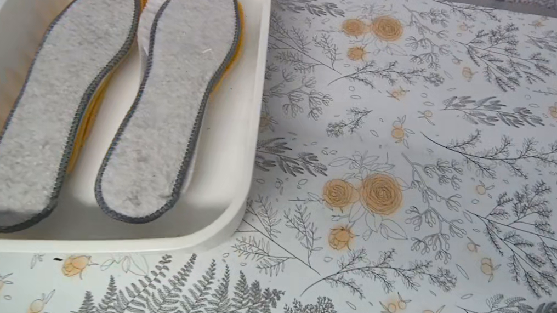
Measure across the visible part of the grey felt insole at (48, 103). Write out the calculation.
True size: about 6.2 cm
Endpoints: (21, 90), (81, 119)
Size in the image = sqrt((81 - 21)^2 + (119 - 90)^2) = 67 px
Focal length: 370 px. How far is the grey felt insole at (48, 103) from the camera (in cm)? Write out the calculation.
Distance = focal length * true size / size in the image = 370 * 6.2 / 67 = 34.2 cm
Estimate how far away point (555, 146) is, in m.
0.382
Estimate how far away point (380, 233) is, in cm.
32.7
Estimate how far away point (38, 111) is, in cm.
32.7
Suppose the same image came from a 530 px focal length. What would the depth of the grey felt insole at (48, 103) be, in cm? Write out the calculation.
Distance = focal length * true size / size in the image = 530 * 6.2 / 67 = 49.0 cm
